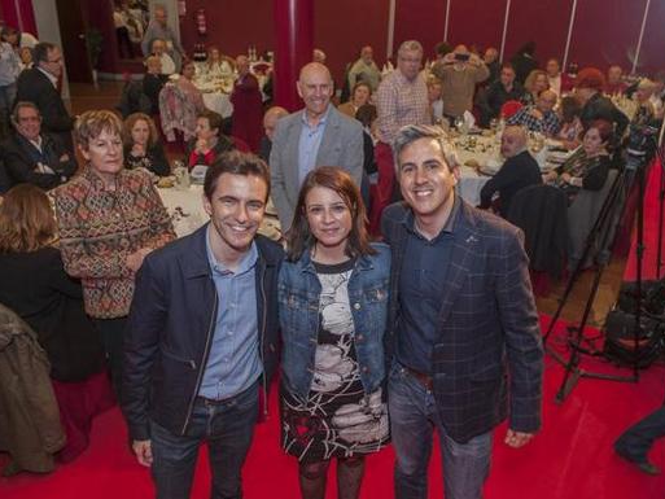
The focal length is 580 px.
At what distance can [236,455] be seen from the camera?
2098 millimetres

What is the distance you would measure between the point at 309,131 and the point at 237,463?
7.09 ft

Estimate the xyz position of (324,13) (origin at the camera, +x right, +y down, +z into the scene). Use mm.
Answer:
(-176, -5227, 12913)

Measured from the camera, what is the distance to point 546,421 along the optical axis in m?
3.30

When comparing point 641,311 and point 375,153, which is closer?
point 641,311

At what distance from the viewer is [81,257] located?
2.37 metres

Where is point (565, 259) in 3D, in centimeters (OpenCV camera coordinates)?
(177, 8, 447)

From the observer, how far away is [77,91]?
1315 centimetres

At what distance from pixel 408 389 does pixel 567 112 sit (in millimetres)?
5616

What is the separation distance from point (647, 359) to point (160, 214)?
3.12 m

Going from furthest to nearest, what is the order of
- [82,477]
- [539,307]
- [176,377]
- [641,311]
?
[539,307], [641,311], [82,477], [176,377]

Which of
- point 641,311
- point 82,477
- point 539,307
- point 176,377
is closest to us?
point 176,377

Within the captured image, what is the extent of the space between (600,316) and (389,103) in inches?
97.5

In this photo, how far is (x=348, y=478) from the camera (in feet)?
7.34

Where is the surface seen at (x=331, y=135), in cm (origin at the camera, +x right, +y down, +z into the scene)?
(-1, -70, 358)

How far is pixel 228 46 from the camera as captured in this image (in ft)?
43.7

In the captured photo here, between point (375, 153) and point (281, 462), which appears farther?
point (375, 153)

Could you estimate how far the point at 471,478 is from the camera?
2.01 metres

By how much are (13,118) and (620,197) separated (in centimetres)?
446

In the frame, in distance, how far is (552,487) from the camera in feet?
9.31

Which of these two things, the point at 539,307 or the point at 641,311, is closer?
the point at 641,311

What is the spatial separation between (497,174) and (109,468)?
3357mm

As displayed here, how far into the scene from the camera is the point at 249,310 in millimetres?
1879
